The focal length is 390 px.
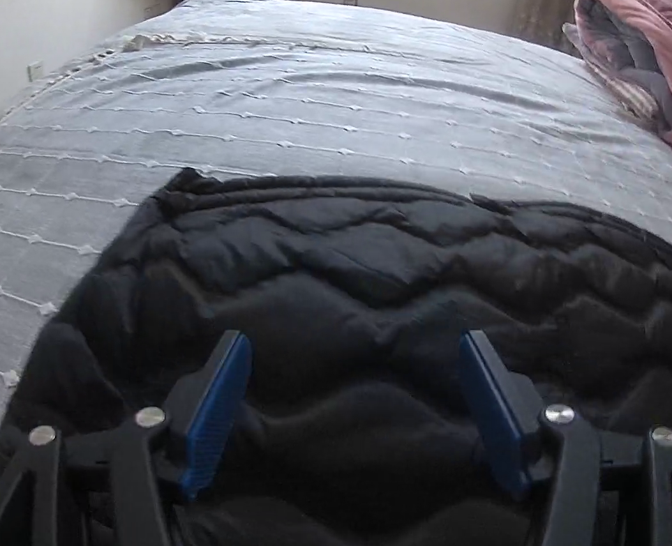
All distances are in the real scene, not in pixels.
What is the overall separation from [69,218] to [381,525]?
391 millimetres

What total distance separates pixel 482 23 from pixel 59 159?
100.09 inches

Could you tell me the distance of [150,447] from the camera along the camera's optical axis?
70 millimetres

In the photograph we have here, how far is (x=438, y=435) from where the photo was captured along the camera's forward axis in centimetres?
19.8

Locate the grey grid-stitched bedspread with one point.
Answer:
[305,94]

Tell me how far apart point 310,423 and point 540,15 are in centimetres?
261.6

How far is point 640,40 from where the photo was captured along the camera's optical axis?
0.72m

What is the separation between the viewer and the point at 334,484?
0.611 feet

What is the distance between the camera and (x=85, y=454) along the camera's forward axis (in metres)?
0.07

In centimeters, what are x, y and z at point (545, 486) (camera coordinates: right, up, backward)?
(4.0, -4.3, -6.1)

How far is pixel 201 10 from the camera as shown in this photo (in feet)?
3.42

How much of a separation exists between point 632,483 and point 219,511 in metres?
0.19

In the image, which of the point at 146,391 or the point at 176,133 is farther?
the point at 176,133

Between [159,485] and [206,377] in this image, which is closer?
[159,485]

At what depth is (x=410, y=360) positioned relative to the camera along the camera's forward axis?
230 millimetres

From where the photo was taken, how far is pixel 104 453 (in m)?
0.07

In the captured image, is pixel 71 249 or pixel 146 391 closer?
pixel 146 391

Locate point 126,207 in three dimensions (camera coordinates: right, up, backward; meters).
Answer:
(-0.215, 0.063, -0.360)
